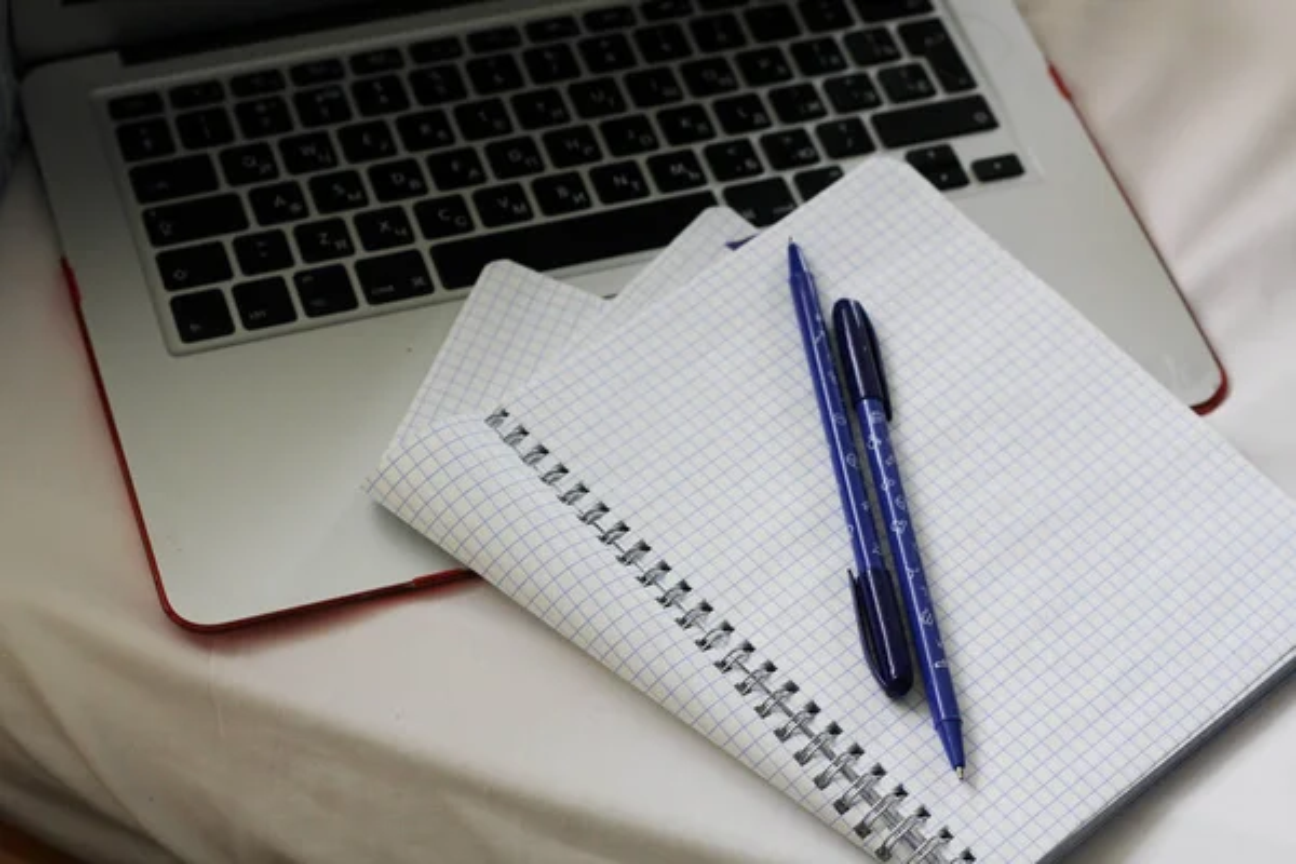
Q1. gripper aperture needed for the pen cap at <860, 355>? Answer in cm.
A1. 1 cm.

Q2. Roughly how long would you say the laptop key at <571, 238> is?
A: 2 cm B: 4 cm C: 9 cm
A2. C

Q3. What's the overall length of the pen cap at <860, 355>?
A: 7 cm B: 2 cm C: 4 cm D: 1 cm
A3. C

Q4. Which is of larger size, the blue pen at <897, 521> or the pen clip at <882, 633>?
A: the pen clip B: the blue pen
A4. B

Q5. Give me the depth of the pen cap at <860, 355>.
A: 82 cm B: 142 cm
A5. A

